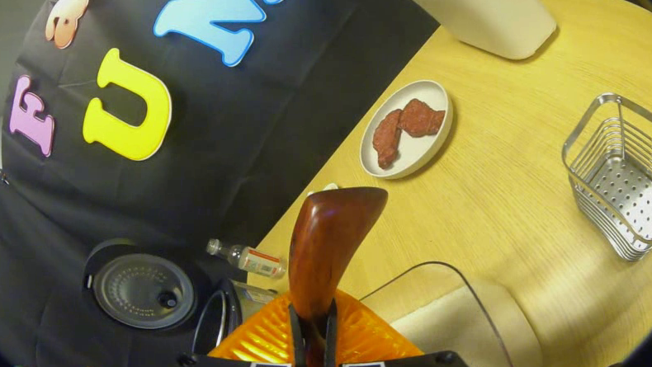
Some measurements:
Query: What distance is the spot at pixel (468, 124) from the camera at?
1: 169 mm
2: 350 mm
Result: 2
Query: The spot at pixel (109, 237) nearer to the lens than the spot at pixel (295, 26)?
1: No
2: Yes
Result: 1
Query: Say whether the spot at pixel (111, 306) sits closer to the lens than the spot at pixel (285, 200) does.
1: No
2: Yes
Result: 2
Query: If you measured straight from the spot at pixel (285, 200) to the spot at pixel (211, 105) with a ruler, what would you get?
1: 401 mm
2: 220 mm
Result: 1
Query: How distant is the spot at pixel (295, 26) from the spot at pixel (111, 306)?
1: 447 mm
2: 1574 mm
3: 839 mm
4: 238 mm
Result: 3
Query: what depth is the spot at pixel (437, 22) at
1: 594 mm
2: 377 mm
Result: 1
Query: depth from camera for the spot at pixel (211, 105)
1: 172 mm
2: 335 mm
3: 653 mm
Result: 3
